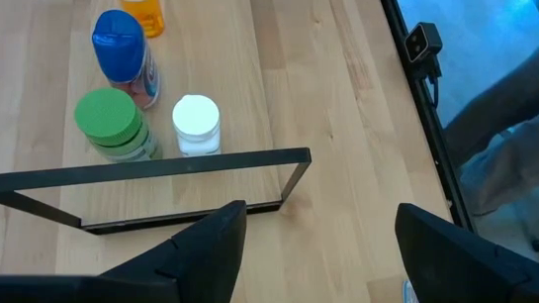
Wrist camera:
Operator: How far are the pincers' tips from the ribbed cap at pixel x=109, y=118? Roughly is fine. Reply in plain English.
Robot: It's 8 inches.
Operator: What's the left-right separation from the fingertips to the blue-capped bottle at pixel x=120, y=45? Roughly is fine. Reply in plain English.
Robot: Close to 6 inches left.
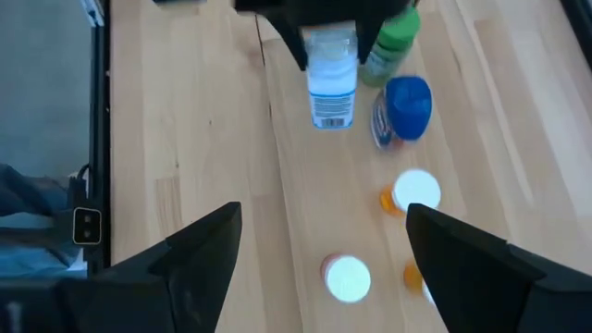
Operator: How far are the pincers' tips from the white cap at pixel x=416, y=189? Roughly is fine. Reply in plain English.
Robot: It's 8 inches.
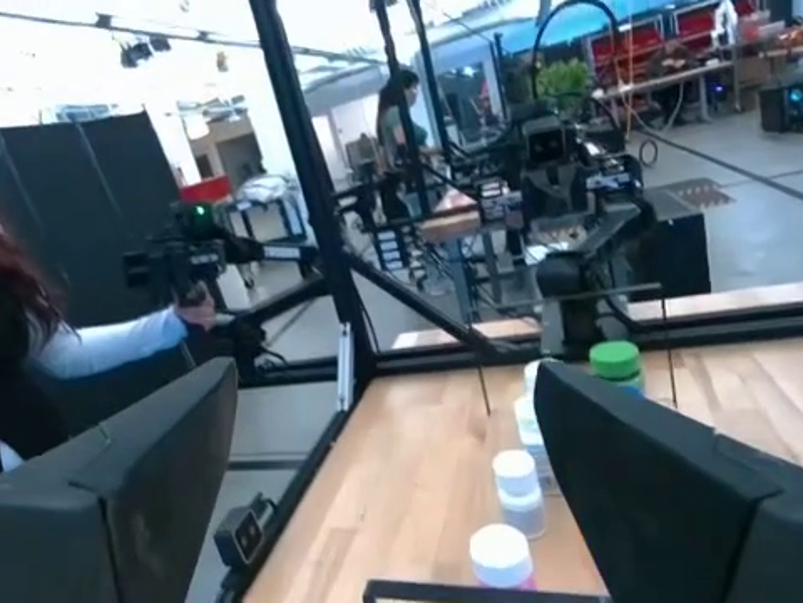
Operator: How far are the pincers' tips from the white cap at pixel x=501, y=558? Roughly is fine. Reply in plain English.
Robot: It's 12 inches.
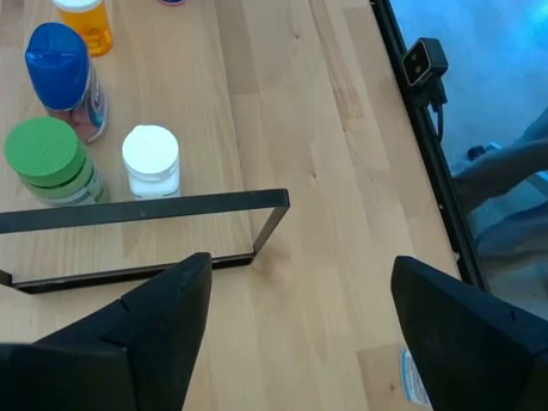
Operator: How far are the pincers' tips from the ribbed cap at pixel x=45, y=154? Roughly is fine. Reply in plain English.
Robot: It's 8 inches.
